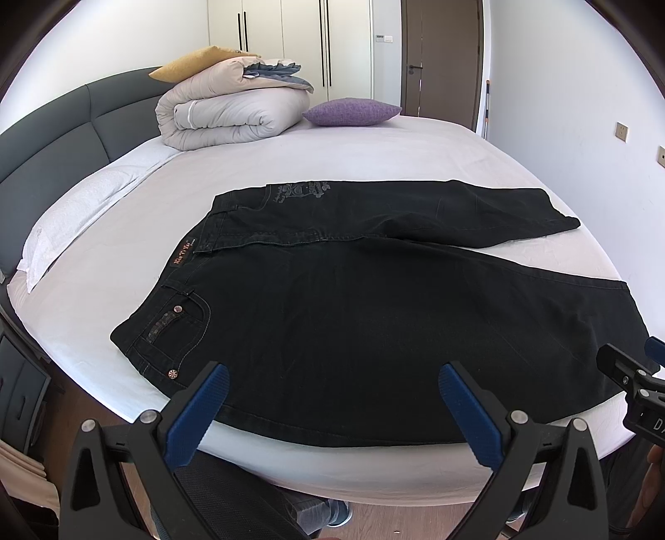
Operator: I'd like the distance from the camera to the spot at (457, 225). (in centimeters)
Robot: 30.7
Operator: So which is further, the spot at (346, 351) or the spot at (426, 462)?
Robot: spot at (346, 351)
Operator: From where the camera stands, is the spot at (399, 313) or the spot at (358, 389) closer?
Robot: spot at (358, 389)
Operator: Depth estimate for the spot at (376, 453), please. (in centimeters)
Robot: 15.5
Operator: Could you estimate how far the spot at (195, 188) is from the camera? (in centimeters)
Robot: 54.0
